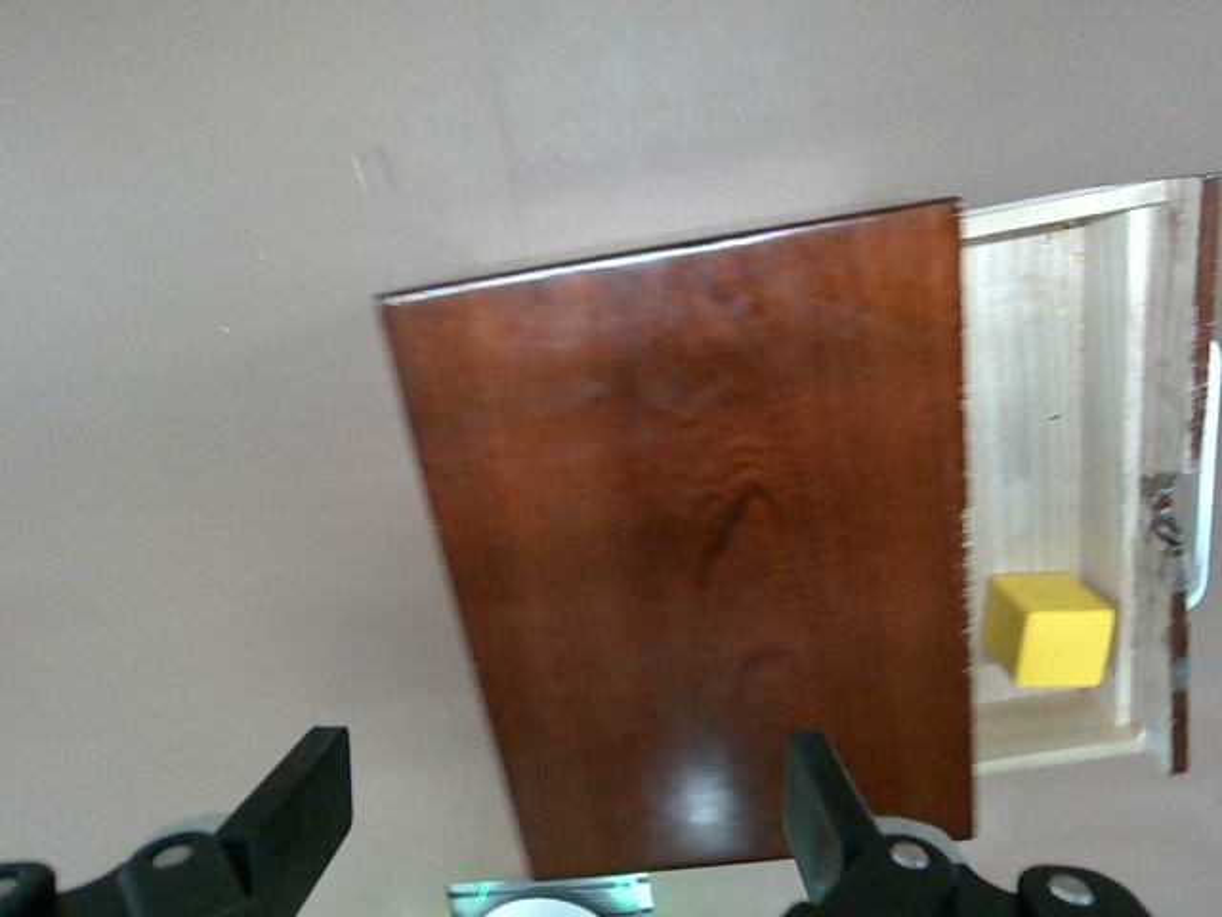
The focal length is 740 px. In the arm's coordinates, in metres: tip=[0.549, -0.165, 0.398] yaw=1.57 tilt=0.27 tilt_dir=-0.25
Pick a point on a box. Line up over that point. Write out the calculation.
Box: at (707, 554)
Going straight down, the gripper lands at: (621, 460)
Gap right in the picture ~ 0.041 m
Gap up in the picture ~ -0.049 m
Picture right, in the arm's axes = (cos(yaw), sin(yaw)) = (cos(1.57), sin(1.57)) = (0.001, 1.000)
Picture up, in the arm's axes = (-sin(yaw), cos(yaw)) = (-1.000, 0.001)
Move = gap right * picture right + gap up * picture up = 0.041 * (0.001, 1.000) + (-0.049) * (-1.000, 0.001) = (0.049, 0.041) m
Goal = tip + move = (0.549, -0.165) + (0.049, 0.041) = (0.598, -0.124) m
Length of the move = sqrt(0.049**2 + 0.041**2) = 0.064 m
Lined up before the move (within 0.02 m)? 0.064 >= 0.02, so no
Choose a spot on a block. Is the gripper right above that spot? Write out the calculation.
Block: at (1049, 627)
Going straight down, the gripper lands at: (621, 460)
Gap right in the picture ~ 0.253 m
Gap up in the picture ~ -0.134 m
Picture right, in the arm's axes = (cos(yaw), sin(yaw)) = (cos(1.57), sin(1.57)) = (0.001, 1.000)
Picture up, in the arm's axes = (-sin(yaw), cos(yaw)) = (-1.000, 0.001)
Move = gap right * picture right + gap up * picture up = 0.253 * (0.001, 1.000) + (-0.134) * (-1.000, 0.001) = (0.134, 0.253) m
Goal = tip + move = (0.549, -0.165) + (0.134, 0.253) = (0.683, 0.088) m
Length of the move = sqrt(0.134**2 + 0.253**2) = 0.286 m
Lined up (within 0.02 m)? 0.286 >= 0.02, so no
